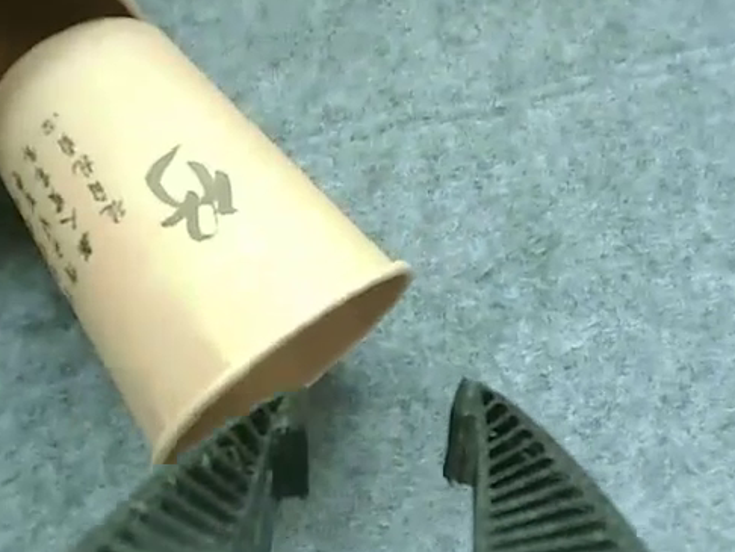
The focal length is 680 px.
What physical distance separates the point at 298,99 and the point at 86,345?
0.098m

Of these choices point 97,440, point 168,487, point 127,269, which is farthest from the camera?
point 97,440

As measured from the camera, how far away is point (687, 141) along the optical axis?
24.3 centimetres

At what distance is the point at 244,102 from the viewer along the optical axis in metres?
0.212

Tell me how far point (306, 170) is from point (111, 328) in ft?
0.310

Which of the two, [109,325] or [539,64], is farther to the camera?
[539,64]

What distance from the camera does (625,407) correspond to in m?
0.217

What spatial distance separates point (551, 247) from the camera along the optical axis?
0.729ft

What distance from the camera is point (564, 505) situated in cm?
9.6

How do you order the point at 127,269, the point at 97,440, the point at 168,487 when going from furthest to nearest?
the point at 97,440
the point at 127,269
the point at 168,487

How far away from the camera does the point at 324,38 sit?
0.221 meters

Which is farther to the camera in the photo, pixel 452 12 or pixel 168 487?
pixel 452 12

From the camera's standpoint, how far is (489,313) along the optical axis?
0.213 metres

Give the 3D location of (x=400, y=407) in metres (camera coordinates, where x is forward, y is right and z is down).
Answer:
(0.201, 0.009, 0.038)

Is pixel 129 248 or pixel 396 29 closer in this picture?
pixel 129 248

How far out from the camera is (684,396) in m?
0.223

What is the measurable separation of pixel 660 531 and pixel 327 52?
18.0 centimetres

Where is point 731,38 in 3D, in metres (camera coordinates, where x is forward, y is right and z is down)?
(0.259, 0.134, -0.088)

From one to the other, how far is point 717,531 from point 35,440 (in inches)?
7.93

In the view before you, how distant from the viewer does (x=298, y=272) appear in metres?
0.126

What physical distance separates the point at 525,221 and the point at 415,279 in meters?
0.042

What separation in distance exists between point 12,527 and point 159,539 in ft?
0.367

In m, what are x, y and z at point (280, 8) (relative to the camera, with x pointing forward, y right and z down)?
(0.219, -0.028, -0.086)
